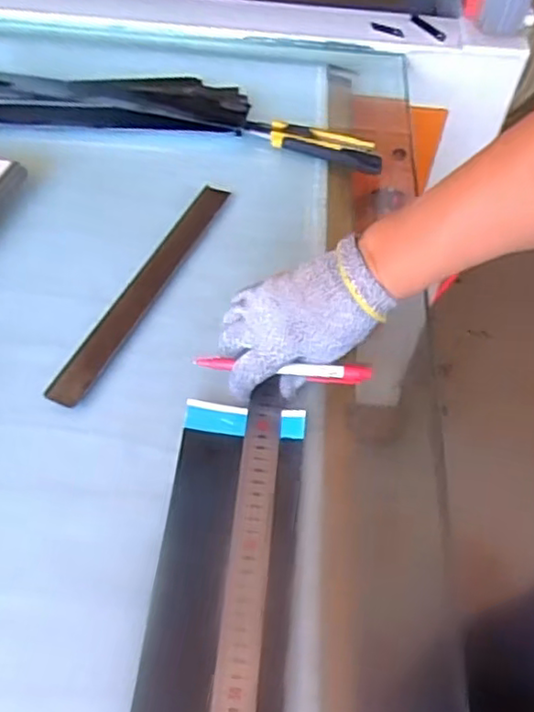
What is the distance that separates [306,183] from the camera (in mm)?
713

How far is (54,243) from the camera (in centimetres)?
64.1

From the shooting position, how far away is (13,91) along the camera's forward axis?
30.44 inches

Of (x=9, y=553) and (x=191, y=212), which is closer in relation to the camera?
(x=9, y=553)

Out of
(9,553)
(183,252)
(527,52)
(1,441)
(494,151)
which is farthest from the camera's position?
(527,52)

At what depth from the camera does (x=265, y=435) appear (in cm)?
49.8

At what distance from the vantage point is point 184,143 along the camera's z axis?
0.733 meters

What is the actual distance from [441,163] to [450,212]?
639 mm

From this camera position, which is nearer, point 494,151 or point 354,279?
point 494,151

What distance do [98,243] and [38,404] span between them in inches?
7.69

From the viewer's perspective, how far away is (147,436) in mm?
514

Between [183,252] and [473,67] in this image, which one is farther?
[473,67]

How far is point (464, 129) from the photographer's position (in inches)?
37.94

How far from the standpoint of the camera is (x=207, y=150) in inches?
28.78

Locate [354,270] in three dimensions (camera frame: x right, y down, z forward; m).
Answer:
(0.061, -0.057, 0.457)

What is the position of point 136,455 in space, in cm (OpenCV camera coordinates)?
(-10.4, 8.1, 49.9)

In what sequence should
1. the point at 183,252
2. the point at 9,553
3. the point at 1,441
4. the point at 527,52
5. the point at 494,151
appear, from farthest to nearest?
the point at 527,52 → the point at 183,252 → the point at 1,441 → the point at 9,553 → the point at 494,151

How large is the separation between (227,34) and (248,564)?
72.3 centimetres

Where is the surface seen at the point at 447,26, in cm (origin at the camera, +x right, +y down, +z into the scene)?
(25.0, -44.8, 94.6)

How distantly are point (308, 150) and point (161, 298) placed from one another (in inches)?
10.11

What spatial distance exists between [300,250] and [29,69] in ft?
1.743

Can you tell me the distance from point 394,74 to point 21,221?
540mm

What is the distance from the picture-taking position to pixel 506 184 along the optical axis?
0.383 metres
